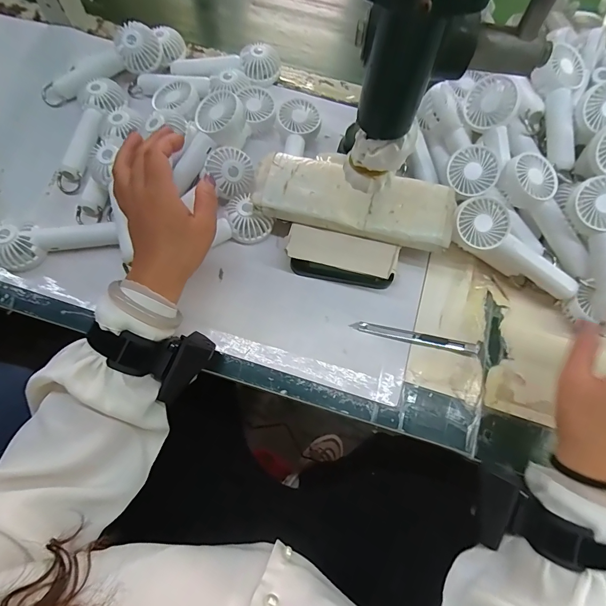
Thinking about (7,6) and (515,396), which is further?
(7,6)

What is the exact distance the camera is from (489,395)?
1.232 feet

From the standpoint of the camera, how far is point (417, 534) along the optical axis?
1.529 feet

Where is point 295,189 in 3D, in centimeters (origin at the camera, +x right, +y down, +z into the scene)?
(-0.8, -12.3, 39.3)

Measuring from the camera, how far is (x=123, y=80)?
1.660 ft

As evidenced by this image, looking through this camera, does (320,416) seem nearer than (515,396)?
No

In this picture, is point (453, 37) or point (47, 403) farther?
point (47, 403)

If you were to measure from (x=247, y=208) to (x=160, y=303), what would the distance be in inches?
5.98

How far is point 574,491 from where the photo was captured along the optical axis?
0.925ft

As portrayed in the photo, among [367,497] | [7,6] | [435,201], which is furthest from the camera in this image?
[7,6]

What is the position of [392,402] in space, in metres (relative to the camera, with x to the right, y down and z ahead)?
(0.092, 0.102, 0.372)

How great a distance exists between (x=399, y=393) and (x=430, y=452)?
18.3cm

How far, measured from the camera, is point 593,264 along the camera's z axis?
1.225ft

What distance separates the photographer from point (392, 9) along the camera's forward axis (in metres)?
0.211

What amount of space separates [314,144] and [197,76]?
7.23 inches

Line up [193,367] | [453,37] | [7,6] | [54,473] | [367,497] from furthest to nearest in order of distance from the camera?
[7,6]
[367,497]
[193,367]
[54,473]
[453,37]

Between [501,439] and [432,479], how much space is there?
5.77 inches

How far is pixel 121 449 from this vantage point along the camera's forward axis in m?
0.325

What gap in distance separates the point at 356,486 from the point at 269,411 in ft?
1.868

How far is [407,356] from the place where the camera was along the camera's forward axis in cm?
38.7

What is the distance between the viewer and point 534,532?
0.299m

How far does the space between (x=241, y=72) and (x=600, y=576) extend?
0.643 m

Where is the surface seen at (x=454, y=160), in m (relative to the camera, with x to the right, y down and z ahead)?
(0.172, -0.162, 0.410)
